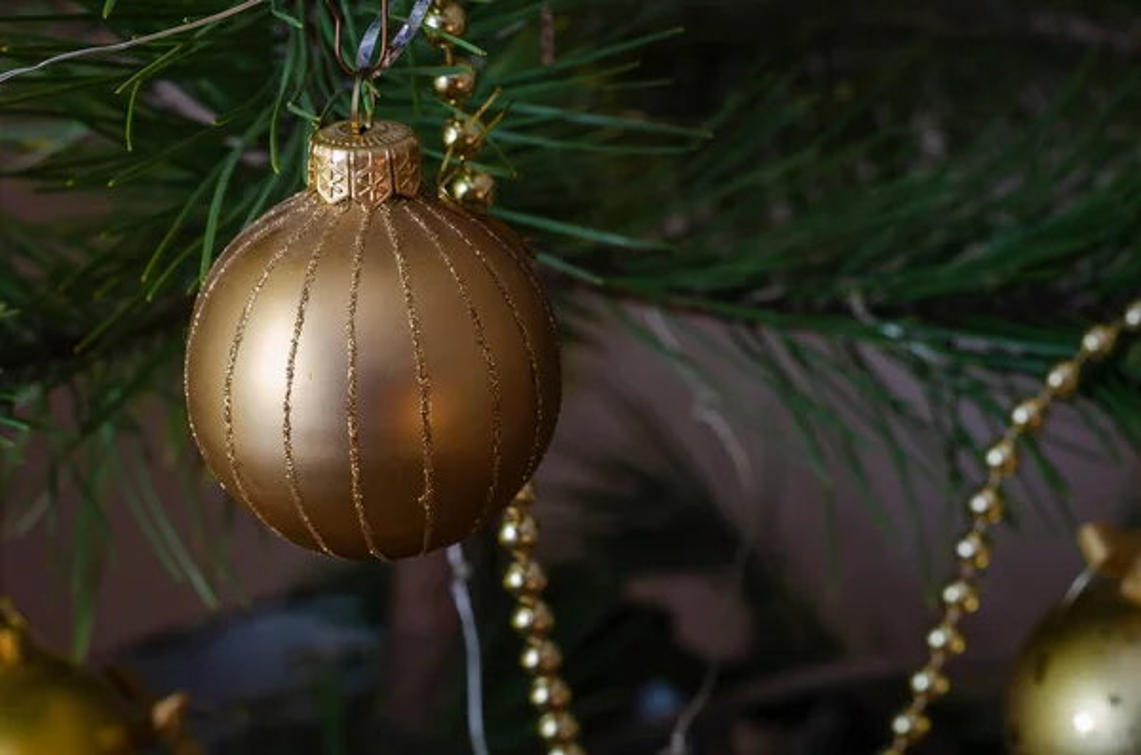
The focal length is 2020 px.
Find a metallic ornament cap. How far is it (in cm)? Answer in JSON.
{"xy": [364, 162], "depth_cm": 32.8}
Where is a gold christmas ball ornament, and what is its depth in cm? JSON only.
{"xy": [373, 358], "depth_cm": 31.9}
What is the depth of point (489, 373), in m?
0.327
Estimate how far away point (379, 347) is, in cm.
31.9
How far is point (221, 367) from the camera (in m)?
0.329
